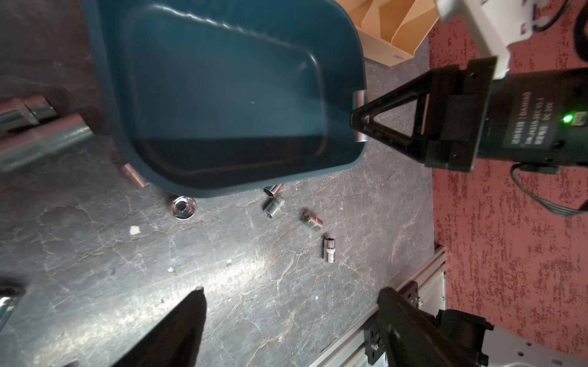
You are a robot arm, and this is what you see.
Prompt: how far is the tan perforated file rack at (390,30) from point (324,294) in real life
[millimetres] Number only.
Response: 392

Prompt: The tan perforated file rack at (390,30) — depth (millimetres)? Number only.
Response: 322

Prompt: Point (262,216) closer than 400 millimeters to the lens?
Response: Yes.

Prompt: What distance separates point (394,311) from the camera (millimetres)? Number only.
Response: 81

Prompt: Guess how far point (324,294) is from the lens. [millimetres] Number only.
Response: 303

